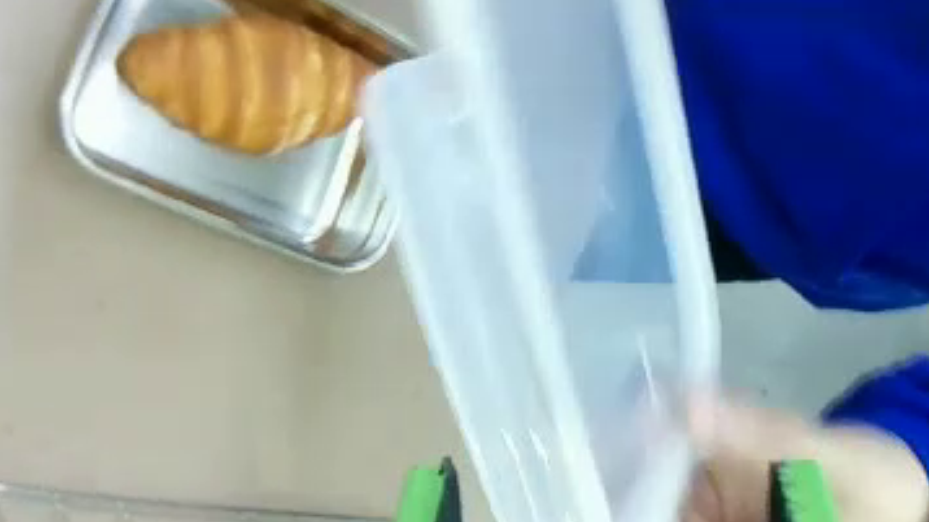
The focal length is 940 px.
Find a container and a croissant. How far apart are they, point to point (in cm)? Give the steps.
Container: at (307, 201), depth ~ 51.7 cm
Croissant: at (255, 84), depth ~ 44.6 cm
Gap in the image plane ~ 5.7 cm
Depth gap = 51.7 - 44.6 = 7.1 cm
Total distance = sqrt(gap in the image plane**2 + depth gap**2) = sqrt(5.7**2 + 7.1**2) = 9.1 cm
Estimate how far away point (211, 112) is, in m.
0.445
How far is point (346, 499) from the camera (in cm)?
54.5
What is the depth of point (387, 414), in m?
0.561
